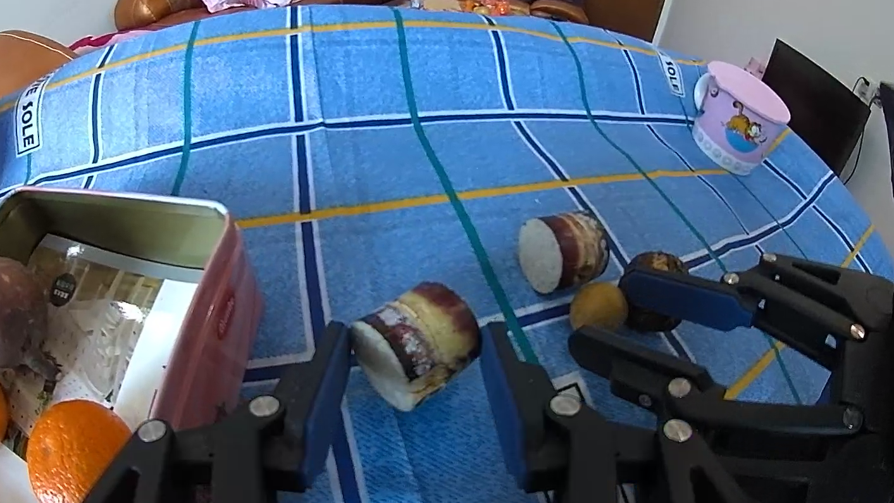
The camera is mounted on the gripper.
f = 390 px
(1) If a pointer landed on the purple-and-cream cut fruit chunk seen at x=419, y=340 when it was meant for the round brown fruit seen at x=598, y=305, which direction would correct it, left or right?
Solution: right
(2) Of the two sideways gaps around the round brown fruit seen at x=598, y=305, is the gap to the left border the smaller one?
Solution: no
